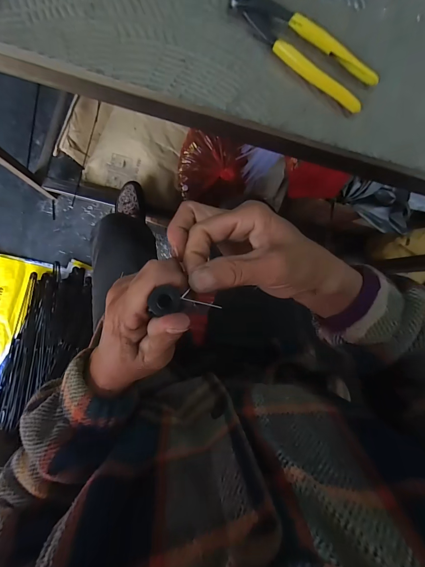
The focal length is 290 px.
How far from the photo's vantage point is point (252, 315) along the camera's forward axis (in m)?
0.470

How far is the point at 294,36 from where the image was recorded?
29.2cm

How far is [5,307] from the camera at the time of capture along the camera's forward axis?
3.239 feet

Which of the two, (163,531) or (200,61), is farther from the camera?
(200,61)

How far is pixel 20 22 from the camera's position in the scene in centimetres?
24.9

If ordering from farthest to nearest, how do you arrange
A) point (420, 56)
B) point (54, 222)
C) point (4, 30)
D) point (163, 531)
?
point (54, 222)
point (420, 56)
point (4, 30)
point (163, 531)

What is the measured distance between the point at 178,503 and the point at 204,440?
0.051 m

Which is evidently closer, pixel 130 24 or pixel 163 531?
pixel 163 531

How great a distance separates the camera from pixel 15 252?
99.6 centimetres

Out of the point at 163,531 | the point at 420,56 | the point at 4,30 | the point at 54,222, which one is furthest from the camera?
the point at 54,222

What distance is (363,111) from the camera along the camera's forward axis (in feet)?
1.003

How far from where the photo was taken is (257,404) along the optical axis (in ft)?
0.876

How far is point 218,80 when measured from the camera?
278 millimetres

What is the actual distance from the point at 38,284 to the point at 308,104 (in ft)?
3.265

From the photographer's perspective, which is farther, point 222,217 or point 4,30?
point 4,30

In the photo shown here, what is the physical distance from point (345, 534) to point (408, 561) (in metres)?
0.032

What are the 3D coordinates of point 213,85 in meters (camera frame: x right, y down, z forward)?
(0.000, -0.193, 0.277)

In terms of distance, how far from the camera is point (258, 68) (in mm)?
285

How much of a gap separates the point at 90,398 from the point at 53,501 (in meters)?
0.093

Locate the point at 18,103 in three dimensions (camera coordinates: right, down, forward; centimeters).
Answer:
(-68.9, -63.7, 97.8)

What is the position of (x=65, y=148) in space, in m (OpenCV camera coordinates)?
(-0.531, -0.488, 1.011)

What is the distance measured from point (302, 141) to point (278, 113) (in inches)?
1.47

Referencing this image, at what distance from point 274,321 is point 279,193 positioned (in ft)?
2.558
